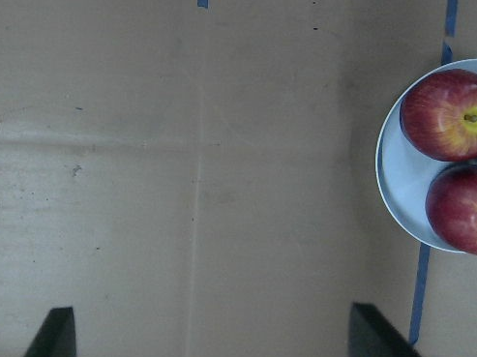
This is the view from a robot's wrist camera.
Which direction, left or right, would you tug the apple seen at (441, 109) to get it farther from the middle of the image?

Right

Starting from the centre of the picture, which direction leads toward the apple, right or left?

Right

